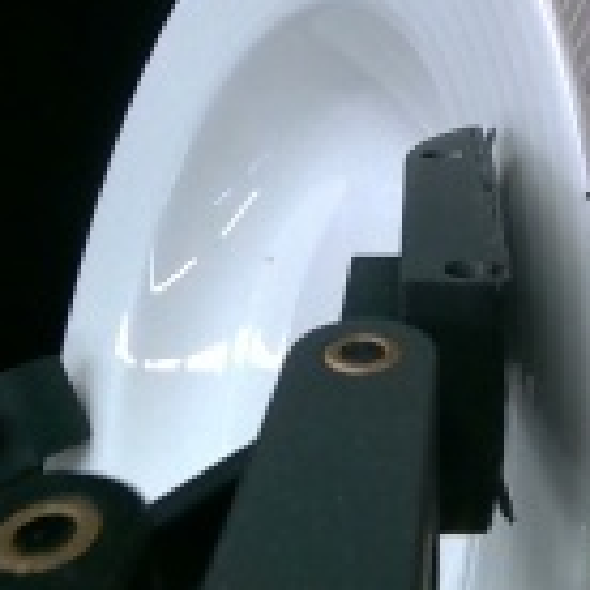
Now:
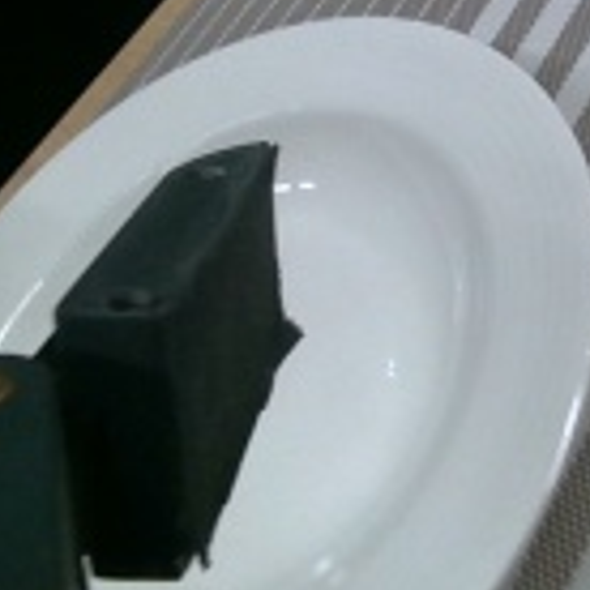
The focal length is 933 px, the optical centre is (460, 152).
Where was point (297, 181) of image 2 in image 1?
hidden
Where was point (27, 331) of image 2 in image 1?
hidden
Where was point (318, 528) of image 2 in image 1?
out of view
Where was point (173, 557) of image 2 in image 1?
on the gripper
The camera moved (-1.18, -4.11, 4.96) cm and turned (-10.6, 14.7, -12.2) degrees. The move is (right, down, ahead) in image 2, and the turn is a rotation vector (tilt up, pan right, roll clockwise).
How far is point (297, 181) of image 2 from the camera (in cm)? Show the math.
In image 1: hidden, so can't triangulate
Depth by eye ≈ 27.6 cm
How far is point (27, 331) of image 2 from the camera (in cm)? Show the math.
In image 1: hidden, so can't triangulate
Depth by eye ≈ 27.0 cm
